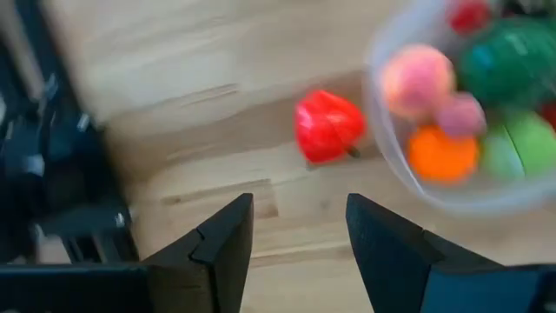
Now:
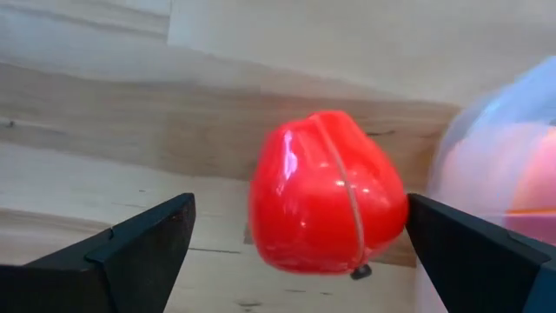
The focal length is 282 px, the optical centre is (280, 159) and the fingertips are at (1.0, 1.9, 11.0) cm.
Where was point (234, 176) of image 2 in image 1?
[291, 139]
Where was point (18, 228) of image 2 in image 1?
[209, 197]
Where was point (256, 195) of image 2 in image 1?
[297, 137]
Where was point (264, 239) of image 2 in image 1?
[305, 152]
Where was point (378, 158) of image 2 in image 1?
[340, 106]
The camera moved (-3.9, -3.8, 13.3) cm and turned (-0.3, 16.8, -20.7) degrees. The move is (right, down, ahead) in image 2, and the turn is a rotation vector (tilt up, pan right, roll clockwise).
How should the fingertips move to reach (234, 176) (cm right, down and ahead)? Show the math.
Same point in image 1: (291, 139)
Lens distortion: small
Corrected for the turn = (291, 139) rotated by (0.3, -16.8, 20.7) degrees = (216, 127)
Shift in y = 127 - 176 = -49 px
Pixels from centre = 127 - 159 = -32 px
Depth = (focal length × move down - pixels from centre × move ahead) / shift = (282 × (-3.8) - (-32) × 13.3) / (-49) = (-1071.6 - (-425.6)) / (-49) = -646 / (-49) = 13.2 cm
Right of the camera = (x - centre x) × depth / focal length = (234 - 280) × 13.2 / 282 = -2.2 cm
Down from the camera = (y - centre y) × depth / focal length = (176 - 159) × 13.2 / 282 = 0.8 cm
Offset = (right, down, depth) - fingertips = (-2.2, 0.8, 13.2) - (1.0, 1.9, 11.0) = (-3.2, -1.1, 2.2) cm
Between the fingers? no
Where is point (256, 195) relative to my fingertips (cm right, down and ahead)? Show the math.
Same point in image 1: (297, 137)
Lens distortion: small
Corrected for the turn = (297, 137) rotated by (0.3, -16.8, 20.7) degrees = (222, 128)
Shift in y = 128 - 195 = -67 px
Pixels from centre = 128 - 159 = -31 px
Depth = (focal length × move down - pixels from centre × move ahead) / shift = (282 × (-3.8) - (-31) × 13.3) / (-67) = (-1071.6 - (-412.3)) / (-67) = -659.3 / (-67) = 9.8 cm
Right of the camera = (x - centre x) × depth / focal length = (256 - 280) × 9.8 / 282 = -0.8 cm
Down from the camera = (y - centre y) × depth / focal length = (195 - 159) × 9.8 / 282 = 1.3 cm
Offset = (right, down, depth) - fingertips = (-0.8, 1.3, 9.8) - (1.0, 1.9, 11.0) = (-1.8, -0.6, -1.2) cm
Between the fingers? maybe
